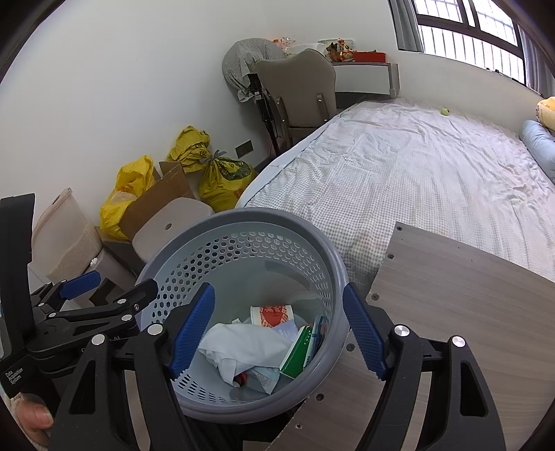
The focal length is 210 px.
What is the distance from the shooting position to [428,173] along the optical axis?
45.6 centimetres

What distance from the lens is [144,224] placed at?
768 millimetres

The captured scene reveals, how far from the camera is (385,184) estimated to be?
0.456m

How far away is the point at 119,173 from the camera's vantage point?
727 mm

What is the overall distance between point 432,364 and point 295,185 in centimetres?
49.6

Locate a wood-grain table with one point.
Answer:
[468, 312]

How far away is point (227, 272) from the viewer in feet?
1.179

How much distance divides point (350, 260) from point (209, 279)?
25.4cm

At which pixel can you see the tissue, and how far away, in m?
(242, 343), 0.337 m

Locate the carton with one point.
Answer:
[298, 350]

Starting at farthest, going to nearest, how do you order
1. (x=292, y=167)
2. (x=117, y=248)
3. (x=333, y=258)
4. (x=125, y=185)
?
(x=117, y=248) > (x=125, y=185) > (x=292, y=167) > (x=333, y=258)

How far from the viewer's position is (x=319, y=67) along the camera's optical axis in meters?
0.776

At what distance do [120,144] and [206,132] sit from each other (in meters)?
0.540

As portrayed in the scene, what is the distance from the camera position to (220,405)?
0.137 metres

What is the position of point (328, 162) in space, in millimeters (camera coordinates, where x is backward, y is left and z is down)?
(-568, -142, -212)

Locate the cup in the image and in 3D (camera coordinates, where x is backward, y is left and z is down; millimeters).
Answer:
(273, 314), at (-390, 9, 147)

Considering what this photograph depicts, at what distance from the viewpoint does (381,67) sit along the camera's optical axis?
0.789m

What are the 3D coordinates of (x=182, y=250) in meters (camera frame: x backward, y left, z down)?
(-0.296, 0.143, 0.020)

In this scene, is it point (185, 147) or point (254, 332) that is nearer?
point (254, 332)

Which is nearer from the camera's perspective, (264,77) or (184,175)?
(184,175)

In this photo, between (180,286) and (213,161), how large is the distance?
1020mm
